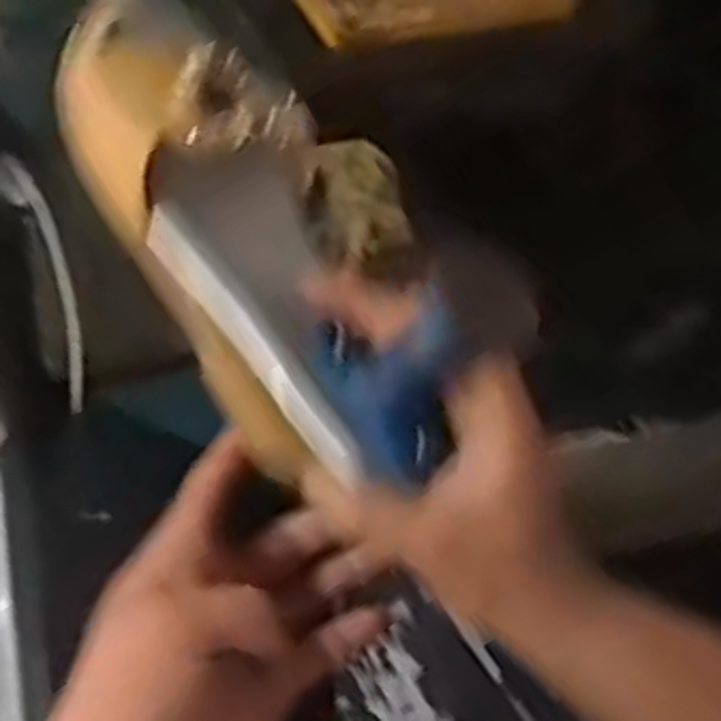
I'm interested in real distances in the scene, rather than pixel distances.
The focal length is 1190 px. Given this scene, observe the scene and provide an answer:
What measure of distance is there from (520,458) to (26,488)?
0.31 m

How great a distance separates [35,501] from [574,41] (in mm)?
442

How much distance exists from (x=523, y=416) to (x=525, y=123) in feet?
1.26

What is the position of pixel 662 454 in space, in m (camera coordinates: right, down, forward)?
(0.326, 0.104, 1.339)

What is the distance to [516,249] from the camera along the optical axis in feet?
2.78

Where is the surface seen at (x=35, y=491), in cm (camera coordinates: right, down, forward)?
(-18.5, 7.4, 66.2)

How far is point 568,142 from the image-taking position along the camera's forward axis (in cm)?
81.6

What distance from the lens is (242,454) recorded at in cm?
48.0

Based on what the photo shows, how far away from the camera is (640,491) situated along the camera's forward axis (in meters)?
1.35

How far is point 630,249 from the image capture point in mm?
851

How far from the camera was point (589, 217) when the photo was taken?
841mm

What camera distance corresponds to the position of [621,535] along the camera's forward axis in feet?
4.54

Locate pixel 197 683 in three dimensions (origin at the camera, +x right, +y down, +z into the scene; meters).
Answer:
(-0.055, 0.109, 0.397)

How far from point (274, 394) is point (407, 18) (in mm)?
272

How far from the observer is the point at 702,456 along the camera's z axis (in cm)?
132.6

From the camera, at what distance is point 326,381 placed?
0.48 m
